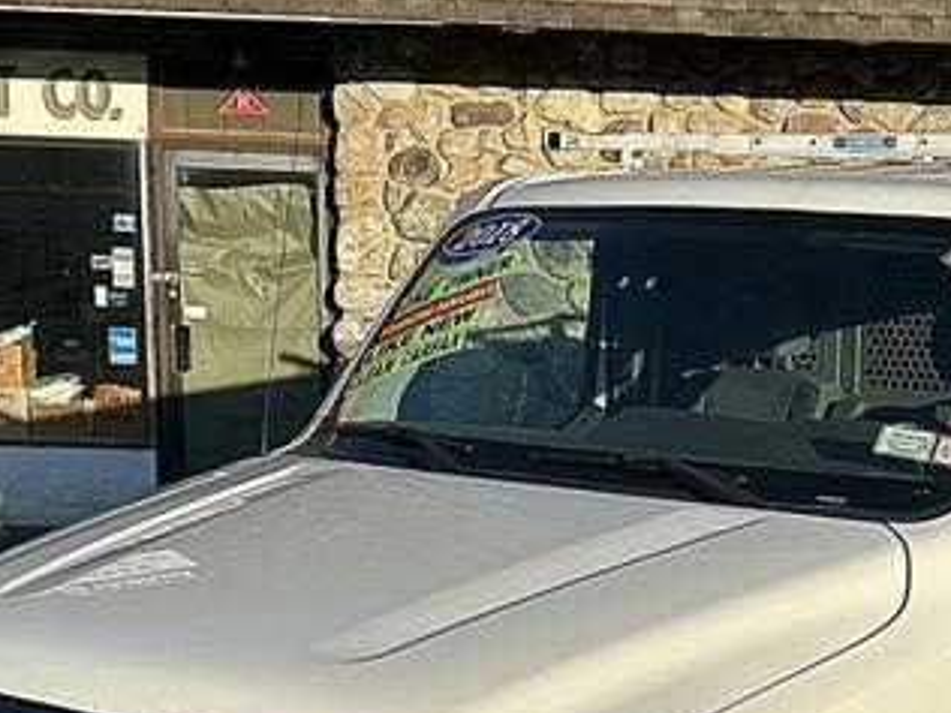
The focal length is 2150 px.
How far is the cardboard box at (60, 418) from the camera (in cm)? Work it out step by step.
Edges: (30, 421), (91, 421)
Physical span ~ 34.4 cm
Span in the image = 91 - 30 = 61 px
Distance from the camera = focal length * physical span / span in the image = 2150 * 34.4 / 61 = 1212.5 cm
